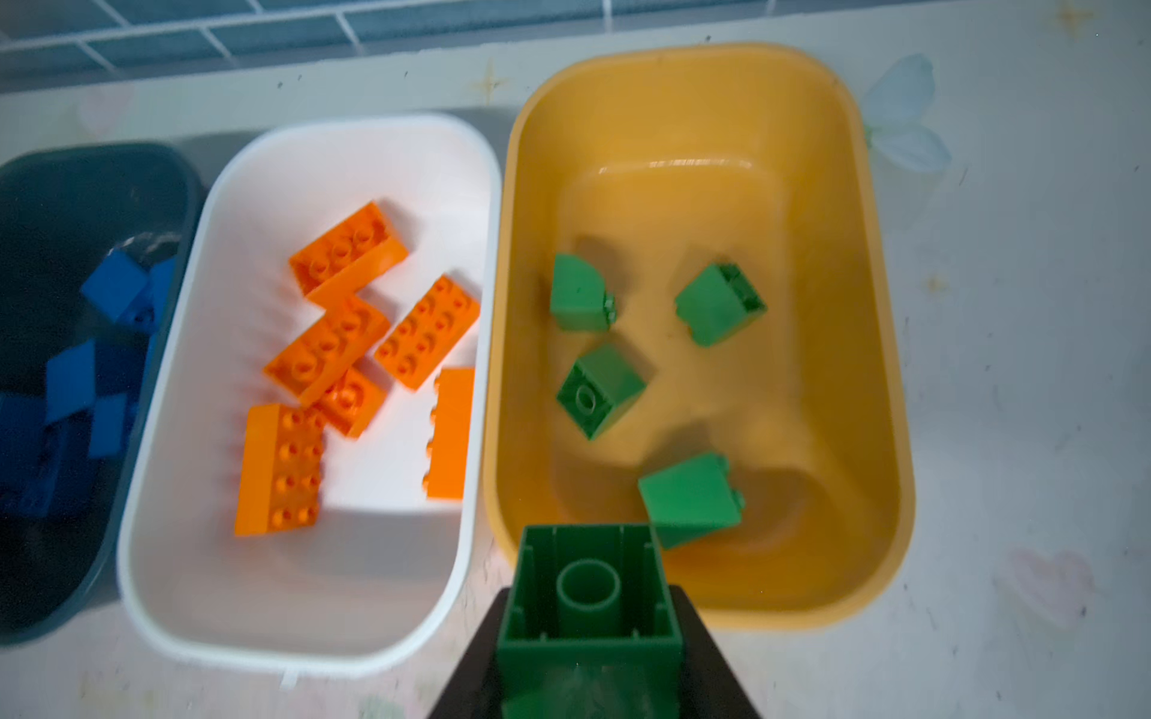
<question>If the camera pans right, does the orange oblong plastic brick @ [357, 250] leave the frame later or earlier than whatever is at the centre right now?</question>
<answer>earlier</answer>
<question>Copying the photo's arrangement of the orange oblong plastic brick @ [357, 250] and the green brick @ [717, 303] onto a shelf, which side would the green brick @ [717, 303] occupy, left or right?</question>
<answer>right</answer>
